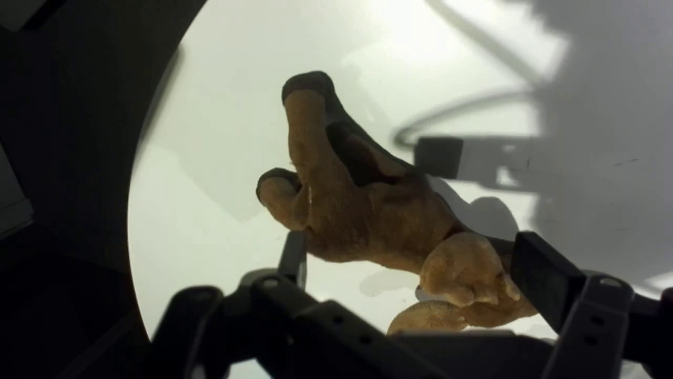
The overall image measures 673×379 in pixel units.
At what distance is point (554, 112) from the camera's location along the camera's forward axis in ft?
0.754

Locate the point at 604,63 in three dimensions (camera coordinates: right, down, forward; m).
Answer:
(0.145, -0.070, 0.211)

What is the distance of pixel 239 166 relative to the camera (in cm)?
33.7

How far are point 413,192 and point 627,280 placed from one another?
0.519 ft

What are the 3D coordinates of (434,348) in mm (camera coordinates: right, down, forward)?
(23, 37, 91)

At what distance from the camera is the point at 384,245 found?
231mm

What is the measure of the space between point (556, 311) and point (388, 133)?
17.0cm

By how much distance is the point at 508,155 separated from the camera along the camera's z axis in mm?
251

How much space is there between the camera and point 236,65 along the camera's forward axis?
29.4 cm

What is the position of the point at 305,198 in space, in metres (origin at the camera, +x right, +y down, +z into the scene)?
(-0.020, 0.004, 0.231)

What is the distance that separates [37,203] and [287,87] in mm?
2136

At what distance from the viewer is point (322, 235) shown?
0.216 metres

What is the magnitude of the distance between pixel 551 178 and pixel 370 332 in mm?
210

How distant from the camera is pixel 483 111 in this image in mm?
244

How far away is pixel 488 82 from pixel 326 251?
0.142 meters

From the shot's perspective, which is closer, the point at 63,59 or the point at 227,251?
the point at 227,251

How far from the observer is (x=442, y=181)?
0.903 ft

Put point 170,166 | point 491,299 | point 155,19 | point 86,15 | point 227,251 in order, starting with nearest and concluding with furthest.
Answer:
point 491,299
point 170,166
point 227,251
point 155,19
point 86,15

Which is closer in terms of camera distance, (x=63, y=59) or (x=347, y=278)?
(x=347, y=278)

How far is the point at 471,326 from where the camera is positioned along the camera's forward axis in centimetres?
26.9

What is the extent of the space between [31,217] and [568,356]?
2.433 m

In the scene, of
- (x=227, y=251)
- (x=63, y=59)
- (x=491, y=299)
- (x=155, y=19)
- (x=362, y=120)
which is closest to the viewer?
(x=491, y=299)

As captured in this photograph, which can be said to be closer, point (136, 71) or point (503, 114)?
point (503, 114)
